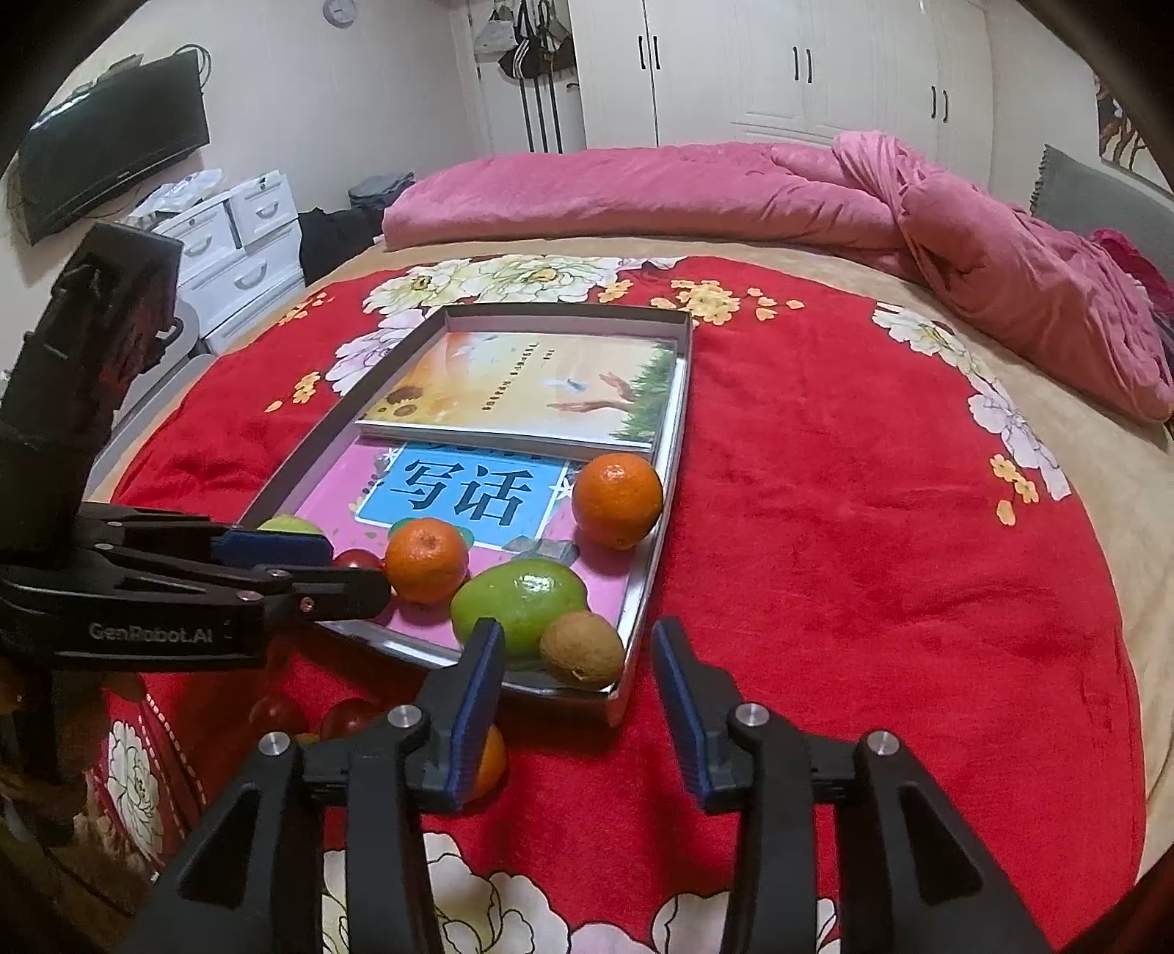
Which one is less deep in the scene, the brown round fruit near (580,647) or the orange near (617,501)?
The brown round fruit.
To grasp the orange near (617,501), what opening width is needed, in centimeters?
Roughly 4 cm.
would the brown round fruit near (580,647) be more than 5 cm across
(yes/no)
No.
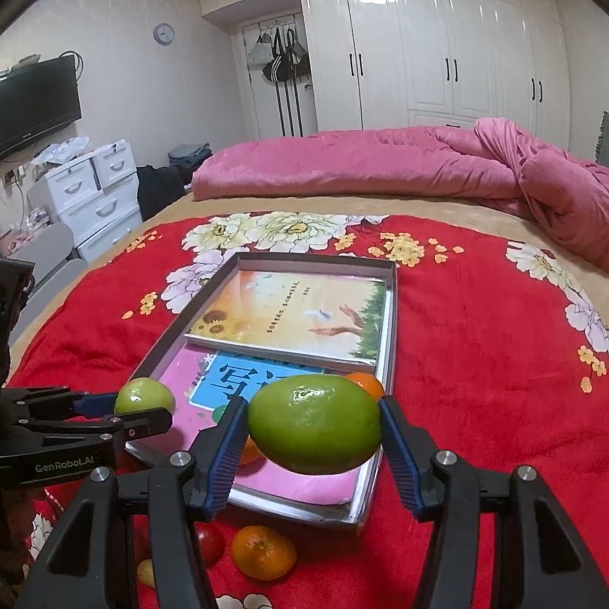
Which one is less deep in the scene, the silver tray or the glossy green fruit near (313,424)?
The glossy green fruit.
To grasp the glossy green fruit near (313,424), what opening width is needed, in centimeters?
Roughly 5 cm.
